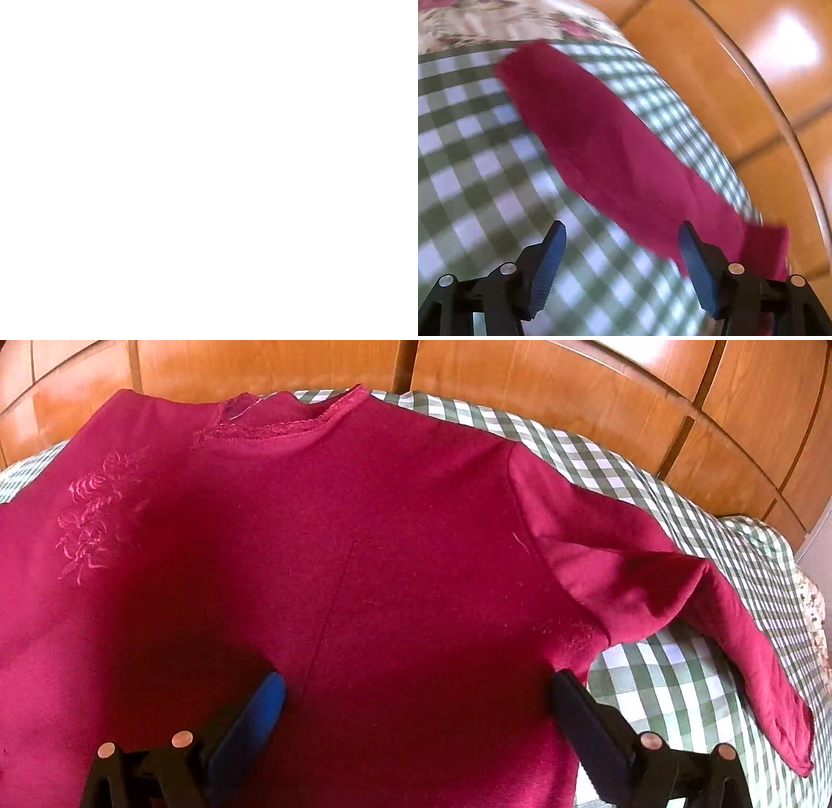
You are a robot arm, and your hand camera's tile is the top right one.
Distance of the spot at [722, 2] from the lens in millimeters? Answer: 312
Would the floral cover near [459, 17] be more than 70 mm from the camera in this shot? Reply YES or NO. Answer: YES
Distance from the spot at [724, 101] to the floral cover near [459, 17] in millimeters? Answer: 442
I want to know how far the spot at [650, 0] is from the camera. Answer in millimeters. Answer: 379
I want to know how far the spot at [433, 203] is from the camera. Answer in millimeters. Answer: 86
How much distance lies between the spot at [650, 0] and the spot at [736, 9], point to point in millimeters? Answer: 180
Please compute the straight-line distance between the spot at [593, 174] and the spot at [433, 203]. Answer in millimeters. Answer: 108
